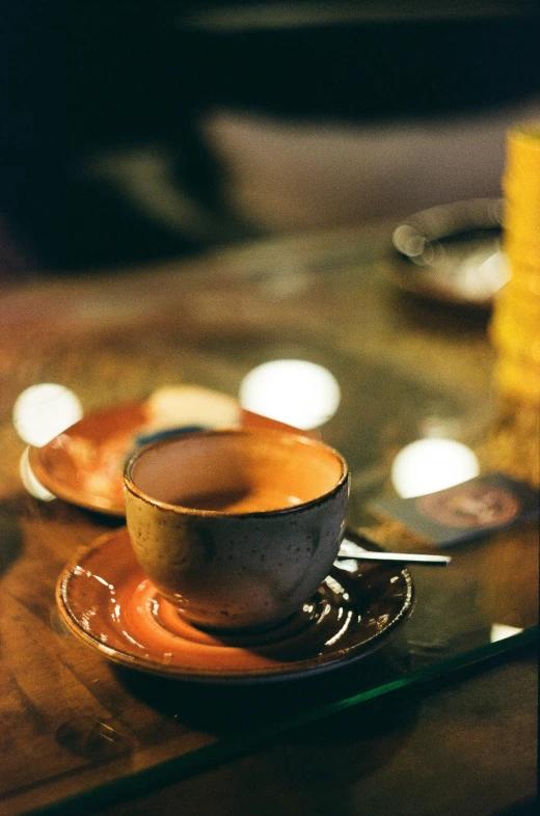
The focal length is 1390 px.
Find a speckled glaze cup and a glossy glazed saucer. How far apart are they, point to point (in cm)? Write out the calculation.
Speckled glaze cup: at (236, 522), depth ≈ 55.1 cm
Glossy glazed saucer: at (224, 658), depth ≈ 57.2 cm
Difference in the image plane ≈ 5.8 cm
Depth difference = 57.2 − 55.1 = 2.1 cm
Straight-line distance = √(difference in the image plane² + depth difference²) = √(5.8² + 2.1²) = 6.2 cm
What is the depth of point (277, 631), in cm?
59.2
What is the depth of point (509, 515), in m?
0.73
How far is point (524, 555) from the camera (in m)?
0.70
